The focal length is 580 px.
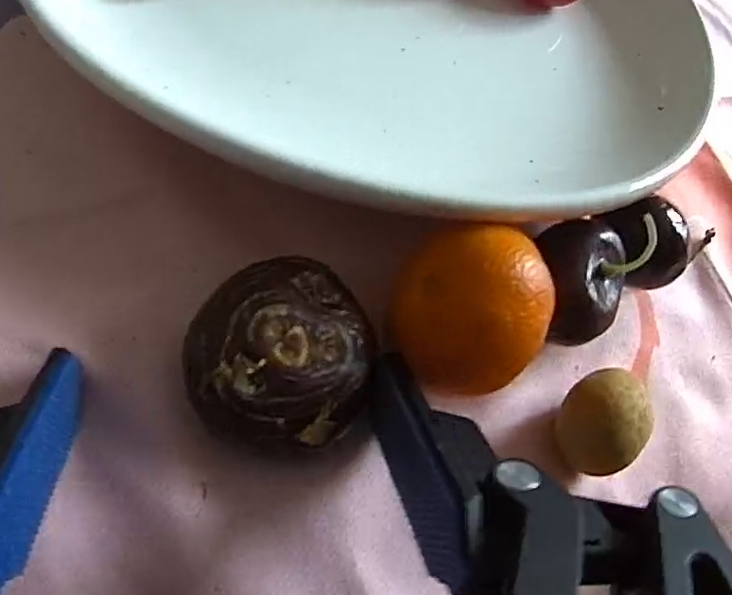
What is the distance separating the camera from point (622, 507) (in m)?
0.086

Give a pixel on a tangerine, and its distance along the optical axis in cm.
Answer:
(472, 307), 11.2 cm

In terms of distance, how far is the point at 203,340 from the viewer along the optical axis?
0.364ft

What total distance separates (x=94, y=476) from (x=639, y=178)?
0.463 feet

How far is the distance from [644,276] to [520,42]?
0.096 meters

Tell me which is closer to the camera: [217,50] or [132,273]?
[132,273]

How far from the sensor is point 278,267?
11.9 cm

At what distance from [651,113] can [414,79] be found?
0.083m

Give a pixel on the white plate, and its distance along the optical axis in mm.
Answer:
(367, 120), 154 mm

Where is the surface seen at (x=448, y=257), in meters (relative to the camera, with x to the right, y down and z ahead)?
(0.017, -0.008, 0.116)

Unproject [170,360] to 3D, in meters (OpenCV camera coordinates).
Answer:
(-0.042, 0.014, 0.122)

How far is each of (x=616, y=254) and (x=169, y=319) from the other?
0.107 m

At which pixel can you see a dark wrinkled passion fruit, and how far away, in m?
[280, 366], 0.107 m

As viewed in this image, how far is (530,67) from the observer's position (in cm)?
18.2

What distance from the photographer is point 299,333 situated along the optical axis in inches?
4.33

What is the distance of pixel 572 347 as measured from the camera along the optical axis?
0.148m

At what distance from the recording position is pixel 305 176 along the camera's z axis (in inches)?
4.31

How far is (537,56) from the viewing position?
0.185 m

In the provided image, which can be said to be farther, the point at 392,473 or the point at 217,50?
the point at 217,50

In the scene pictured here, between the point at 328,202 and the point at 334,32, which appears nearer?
the point at 328,202

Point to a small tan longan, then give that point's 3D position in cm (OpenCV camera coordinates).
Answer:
(602,420), at (5.4, 2.8, 12.1)
